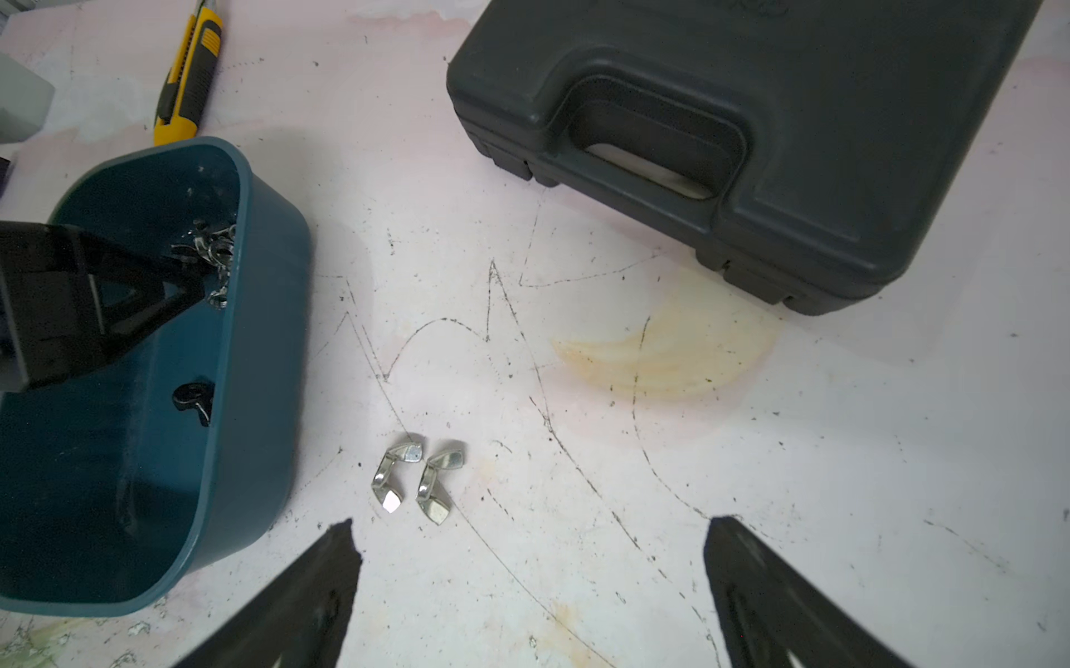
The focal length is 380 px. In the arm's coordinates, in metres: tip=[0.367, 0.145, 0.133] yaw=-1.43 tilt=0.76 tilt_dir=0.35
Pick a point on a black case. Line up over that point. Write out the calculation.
Black case: pixel (811, 105)
Where the gripper would land: (572, 488)
Error right in the picture ≈ 0.108 m
Error up in the picture ≈ 0.150 m
Picture right, in the arm's axes = (cos(yaw), sin(yaw)) = (cos(-1.43), sin(-1.43)) = (0.140, -0.990)
Picture up, in the arm's axes = (-sin(yaw), cos(yaw)) = (0.990, 0.140)
Move = error right × picture right + error up × picture up = 0.108 × (0.140, -0.990) + 0.150 × (0.990, 0.140) = (0.164, -0.086) m
Target = tip + move = (0.367, 0.145) + (0.164, -0.086) = (0.531, 0.059) m
Length of the move = √(0.164² + (-0.086)²) = 0.185 m
Already lined up (within 0.02 m)? 0.185 ≥ 0.02, so no
